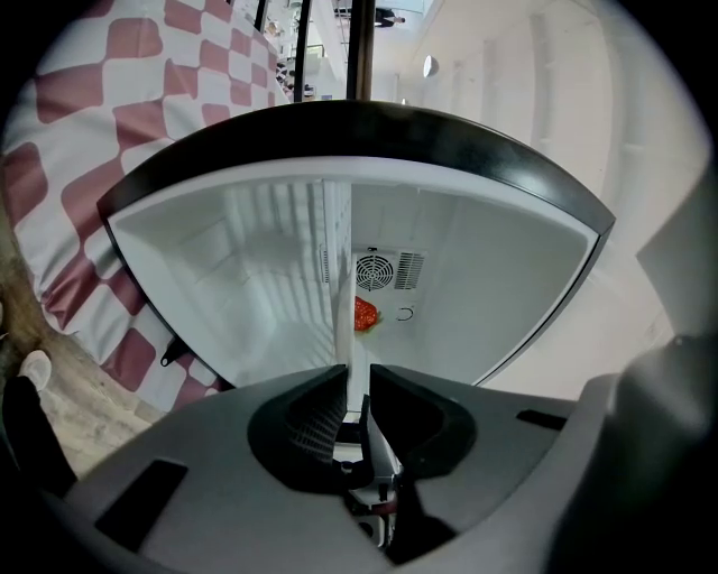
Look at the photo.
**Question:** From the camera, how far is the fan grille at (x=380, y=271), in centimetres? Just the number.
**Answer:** 32.0

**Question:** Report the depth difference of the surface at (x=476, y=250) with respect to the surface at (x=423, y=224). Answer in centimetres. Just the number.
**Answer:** -6.0

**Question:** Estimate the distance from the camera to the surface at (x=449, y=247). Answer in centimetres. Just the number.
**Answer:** 28.3

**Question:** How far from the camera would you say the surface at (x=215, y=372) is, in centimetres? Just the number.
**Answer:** 22.9

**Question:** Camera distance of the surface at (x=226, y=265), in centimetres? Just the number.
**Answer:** 24.3

